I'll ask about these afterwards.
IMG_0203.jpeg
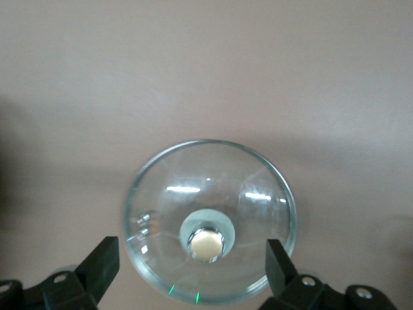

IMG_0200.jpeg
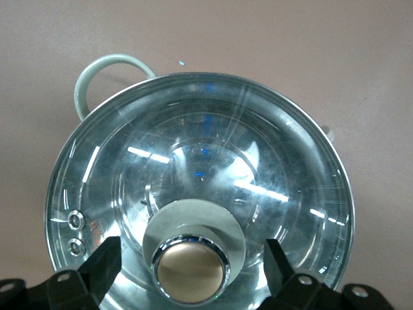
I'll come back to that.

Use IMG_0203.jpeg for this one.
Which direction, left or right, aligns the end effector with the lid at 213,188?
Hmm, right.

